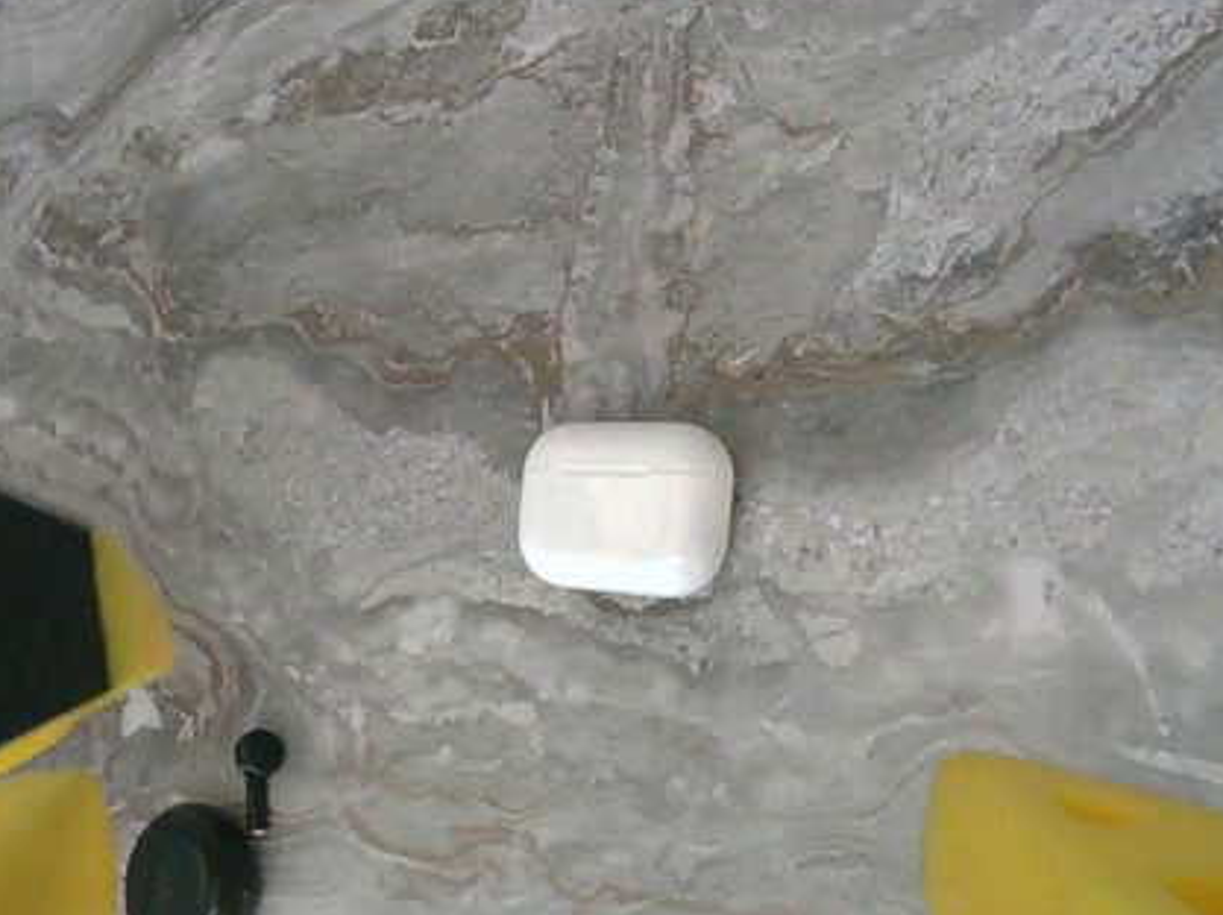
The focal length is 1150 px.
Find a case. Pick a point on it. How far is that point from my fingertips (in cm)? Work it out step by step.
Where the fingertips would meet: pixel (519, 818), depth ~ 9.4 cm
Case: pixel (626, 511), depth ~ 29.4 cm
Forward = object depth - fingertip depth = 29.4 - 9.4 = 20.0 cm
Right of the fingertips ~ 2.9 cm
Down from the fingertips ~ -0.3 cm
Straight-line distance = sqrt(forward**2 + right**2 + down**2) = sqrt(20.0**2 + 2.9**2 + (-0.3)**2) = 20.2 cm
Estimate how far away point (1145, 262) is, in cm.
25.5
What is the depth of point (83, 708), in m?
0.228
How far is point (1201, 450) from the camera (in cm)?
24.0
